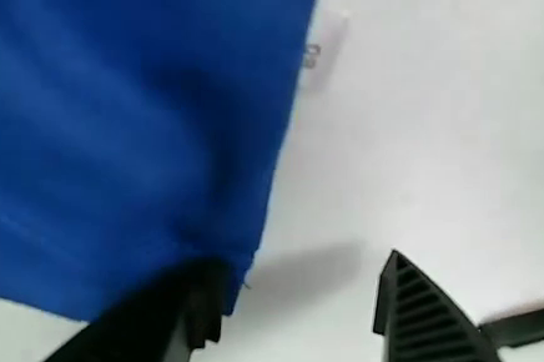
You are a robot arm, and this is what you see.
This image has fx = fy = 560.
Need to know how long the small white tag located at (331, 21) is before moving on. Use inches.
0.6 in or so.
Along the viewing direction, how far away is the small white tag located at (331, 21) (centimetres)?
10.1 cm, roughly.
